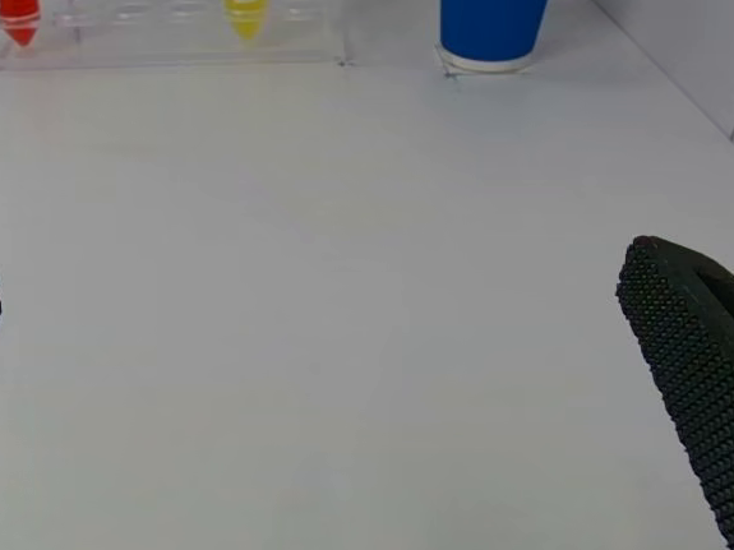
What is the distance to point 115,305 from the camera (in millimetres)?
337

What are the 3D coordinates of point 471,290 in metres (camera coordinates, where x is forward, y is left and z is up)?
(0.361, -0.042, -0.007)

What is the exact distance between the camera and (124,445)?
276mm

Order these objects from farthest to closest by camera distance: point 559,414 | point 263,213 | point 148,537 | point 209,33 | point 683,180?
point 209,33
point 683,180
point 263,213
point 559,414
point 148,537

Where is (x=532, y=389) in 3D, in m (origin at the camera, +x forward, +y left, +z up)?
(0.315, -0.059, -0.042)

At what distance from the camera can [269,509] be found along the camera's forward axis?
26.1 centimetres

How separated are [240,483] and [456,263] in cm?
15.2

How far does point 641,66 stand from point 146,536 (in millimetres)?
445

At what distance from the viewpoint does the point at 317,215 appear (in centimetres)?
40.0

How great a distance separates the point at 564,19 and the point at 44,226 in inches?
16.16

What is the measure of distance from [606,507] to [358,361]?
0.329ft

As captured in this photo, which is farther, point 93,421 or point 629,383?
point 629,383

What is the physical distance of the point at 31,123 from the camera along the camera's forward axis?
1.517 ft

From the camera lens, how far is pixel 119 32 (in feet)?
1.74

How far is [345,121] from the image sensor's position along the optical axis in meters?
0.48

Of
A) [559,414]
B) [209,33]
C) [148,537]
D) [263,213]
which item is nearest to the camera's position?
[148,537]

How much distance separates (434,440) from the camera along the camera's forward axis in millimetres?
291

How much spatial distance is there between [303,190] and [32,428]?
18.8 centimetres

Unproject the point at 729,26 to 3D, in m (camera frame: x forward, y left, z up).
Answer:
(0.480, -0.190, 0.132)

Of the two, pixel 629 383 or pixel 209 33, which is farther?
pixel 209 33

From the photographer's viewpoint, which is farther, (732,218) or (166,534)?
(732,218)

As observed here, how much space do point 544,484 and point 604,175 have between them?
0.21 m

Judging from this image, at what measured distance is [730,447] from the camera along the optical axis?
102 mm
